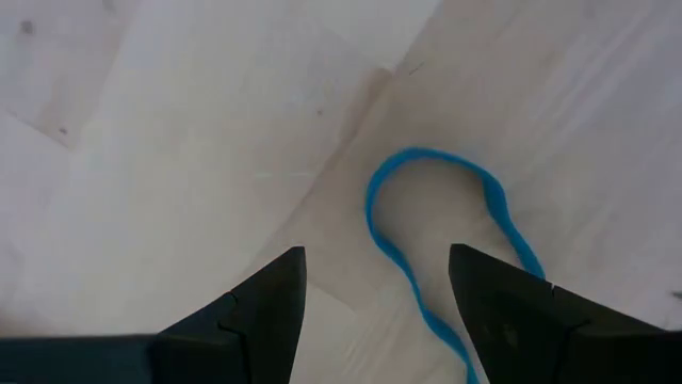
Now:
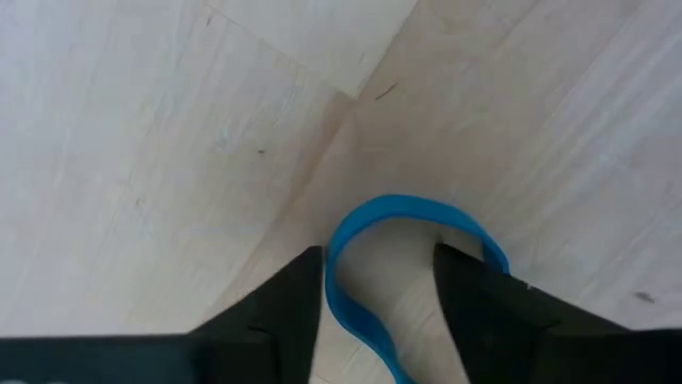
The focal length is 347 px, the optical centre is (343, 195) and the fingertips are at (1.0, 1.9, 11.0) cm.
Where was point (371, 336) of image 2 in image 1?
[401, 262]
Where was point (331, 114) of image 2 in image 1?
[374, 85]
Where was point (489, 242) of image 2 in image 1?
[491, 181]
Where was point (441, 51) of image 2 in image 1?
[456, 40]
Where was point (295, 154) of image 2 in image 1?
[345, 114]
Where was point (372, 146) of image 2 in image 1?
[404, 109]
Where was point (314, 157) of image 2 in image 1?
[360, 117]
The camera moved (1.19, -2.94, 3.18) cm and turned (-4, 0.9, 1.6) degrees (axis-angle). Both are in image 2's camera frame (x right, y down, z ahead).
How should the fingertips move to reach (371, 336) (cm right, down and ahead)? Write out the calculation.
Match in image 1: (401, 262)
Lens distortion: small
Without the rotation = (401, 262) rotated by (4, -0.9, -1.6) degrees = (396, 235)
Parallax in y = 235 - 336 = -101 px
Pixels from centre = 235 - 195 = 40 px
Depth = (focal length × move down - pixels from centre × move ahead) / parallax = (347 × (-2.94) - 40 × 3.18) / (-101) = (-1020.18 - 127.2) / (-101) = -1147.38 / (-101) = 11.4 cm
Right of the camera = (x - centre x) × depth / focal length = (371 - 343) × 11.4 / 347 = 0.9 cm
Down from the camera = (y - centre y) × depth / focal length = (336 - 195) × 11.4 / 347 = 4.6 cm
From the fingertips = (right, down, depth) - fingertips = (0.9, 4.6, 11.4) - (1.0, 1.9, 11.0) = (-0.1, 2.7, 0.4) cm
Between the fingers? no
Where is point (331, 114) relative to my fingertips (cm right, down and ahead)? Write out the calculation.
Match in image 1: (374, 85)
Lens distortion: small
Without the rotation = (374, 85) rotated by (4, -0.9, -1.6) degrees = (366, 57)
Parallax in y = 57 - 114 = -57 px
Pixels from centre = 57 - 195 = -138 px
Depth = (focal length × move down - pixels from centre × move ahead) / parallax = (347 × (-2.94) - (-138) × 3.18) / (-57) = (-1020.18 - (-438.84)) / (-57) = -581.34 / (-57) = 10.2 cm
Right of the camera = (x - centre x) × depth / focal length = (331 - 343) × 10.2 / 347 = -0.4 cm
Down from the camera = (y - centre y) × depth / focal length = (114 - 195) × 10.2 / 347 = -2.4 cm
From the fingertips = (right, down, depth) - fingertips = (-0.4, -2.4, 10.2) - (1.0, 1.9, 11.0) = (-1.4, -4.3, -0.8) cm
Between the fingers? no
